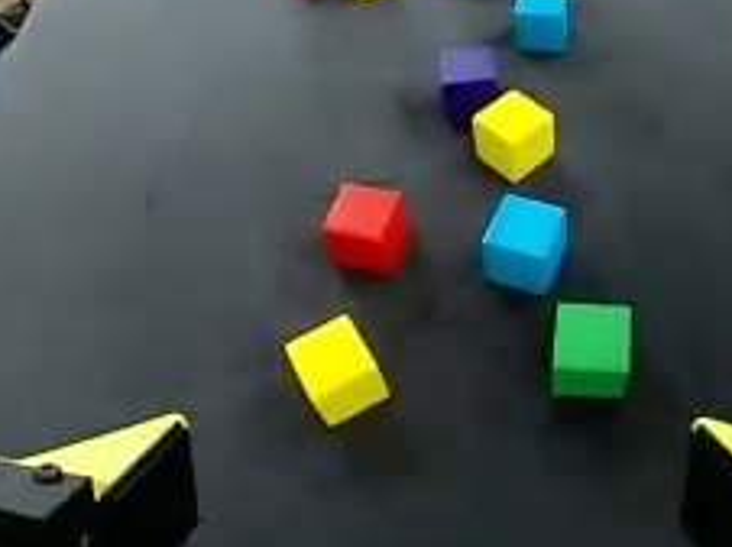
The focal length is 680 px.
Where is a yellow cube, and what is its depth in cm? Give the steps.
Pixel: (344, 383)
Edges: (314, 328), (360, 414)
Span in the image = √((360 - 314)² + (414 - 328)²) = 98 px
Actual span ≈ 4.1 cm
Distance = focal length · actual span / span in the image = 680 · 4.1 / 98 = 28.4 cm
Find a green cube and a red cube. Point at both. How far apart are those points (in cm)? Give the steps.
Green cube: at (594, 334), depth ≈ 26.1 cm
Red cube: at (364, 221), depth ≈ 31.6 cm
Difference across the image ≈ 10.5 cm
Depth difference = 31.6 - 26.1 = 5.5 cm
Distance = √(difference across the image² + depth difference²) = √(10.5² + 5.5²) = 11.9 cm
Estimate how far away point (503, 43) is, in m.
0.44
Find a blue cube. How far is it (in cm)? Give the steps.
Pixel: (529, 231)
Edges: (512, 285), (536, 201)
Span in the image = √((536 - 512)² + (285 - 201)²) = 87 px
Actual span ≈ 3.9 cm
Distance = focal length · actual span / span in the image = 680 · 3.9 / 87 = 30.5 cm
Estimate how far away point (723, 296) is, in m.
0.29
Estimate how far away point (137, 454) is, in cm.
8.9
